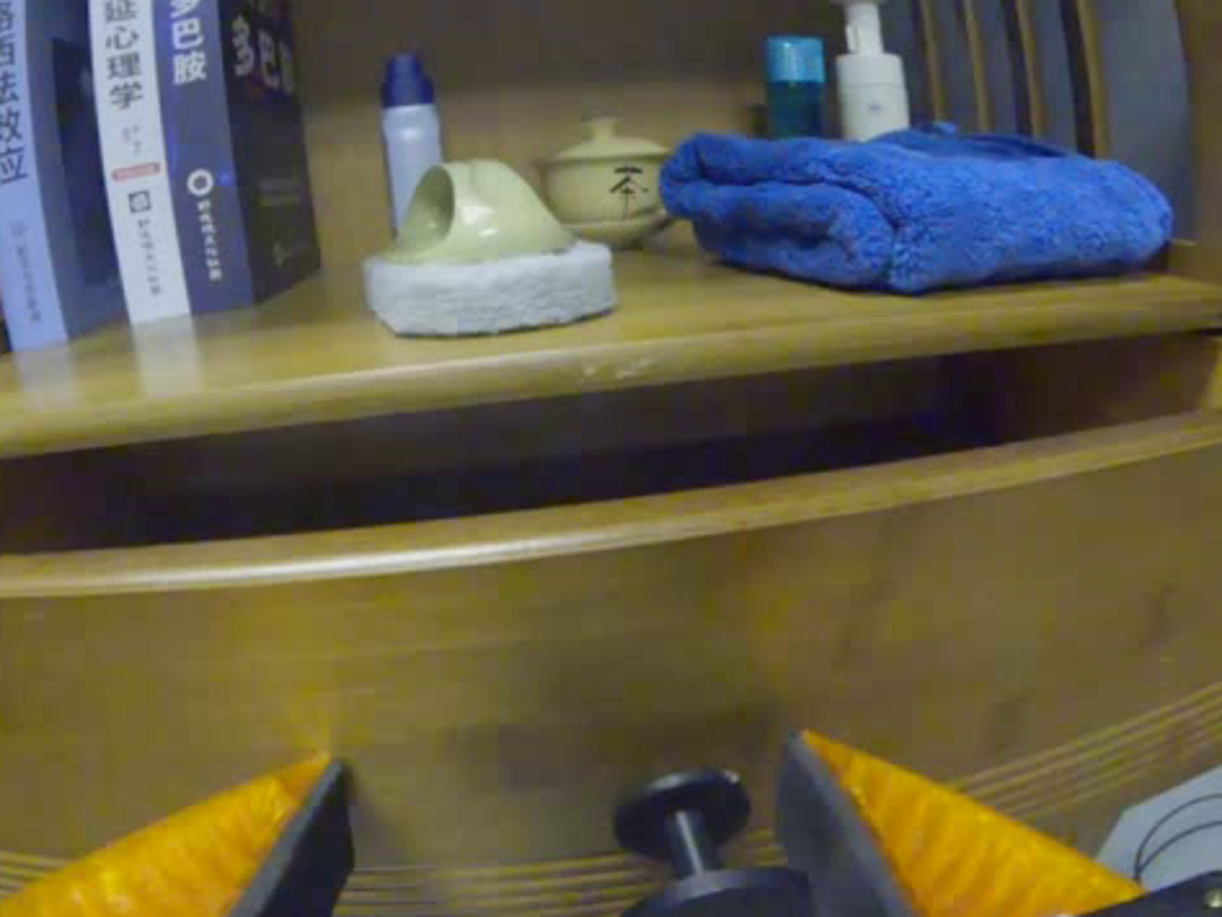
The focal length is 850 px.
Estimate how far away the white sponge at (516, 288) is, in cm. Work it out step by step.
Real size ≈ 8.0 cm
Edge pixels: (367, 300), (612, 281)
Apparent size = √((612 - 367)² + (300 - 281)²) = 246 px
Depth = focal length × real size / apparent size = 850 × 8.0 / 246 = 27.6 cm
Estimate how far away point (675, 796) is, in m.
0.149
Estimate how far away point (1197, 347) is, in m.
0.260
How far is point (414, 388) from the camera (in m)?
0.224
